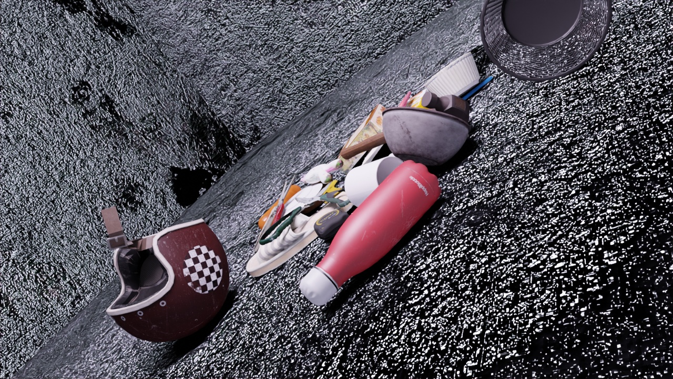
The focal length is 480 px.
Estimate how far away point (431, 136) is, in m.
0.75
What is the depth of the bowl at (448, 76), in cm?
102.2
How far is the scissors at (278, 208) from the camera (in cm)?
109.6
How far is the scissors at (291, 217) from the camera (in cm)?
90.6
